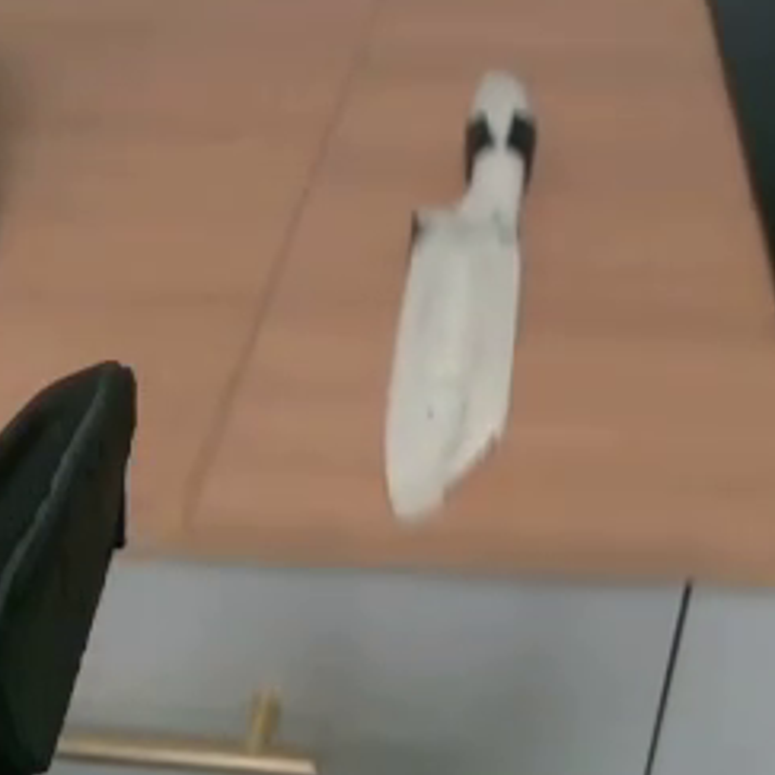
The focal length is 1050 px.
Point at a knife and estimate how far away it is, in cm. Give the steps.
Location: (464, 285)
Endpoints: (407, 291), (518, 303)
Span in pixels = √((518 - 407)² + (303 - 291)²) = 112 px
True span ≈ 4.1 cm
Depth = focal length × true span / span in pixels = 1050 × 4.1 / 112 = 38.4 cm
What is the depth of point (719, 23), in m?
0.57
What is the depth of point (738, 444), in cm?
34.3
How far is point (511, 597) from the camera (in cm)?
37.2
